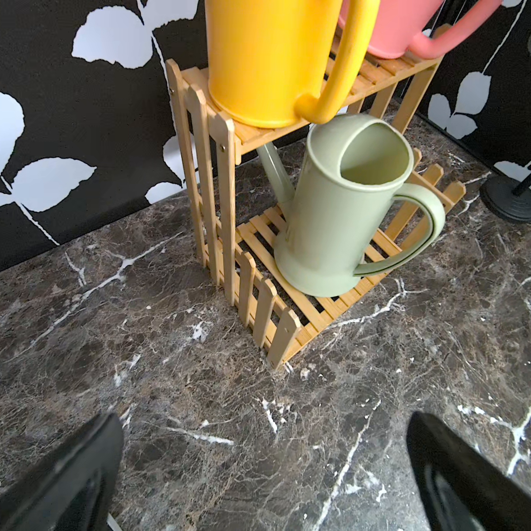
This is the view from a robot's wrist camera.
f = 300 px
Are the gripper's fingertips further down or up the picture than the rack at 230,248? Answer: Down.
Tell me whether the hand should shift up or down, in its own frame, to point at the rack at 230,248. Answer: down
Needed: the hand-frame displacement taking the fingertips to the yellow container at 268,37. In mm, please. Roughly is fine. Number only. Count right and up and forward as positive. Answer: (4, 119, 162)
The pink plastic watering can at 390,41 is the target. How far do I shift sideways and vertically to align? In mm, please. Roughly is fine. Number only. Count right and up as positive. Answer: (118, 131)
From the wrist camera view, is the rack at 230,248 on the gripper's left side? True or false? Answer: True.
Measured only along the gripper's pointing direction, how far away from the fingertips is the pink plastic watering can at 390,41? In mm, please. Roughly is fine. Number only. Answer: 267
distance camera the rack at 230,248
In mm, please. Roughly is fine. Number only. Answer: 334
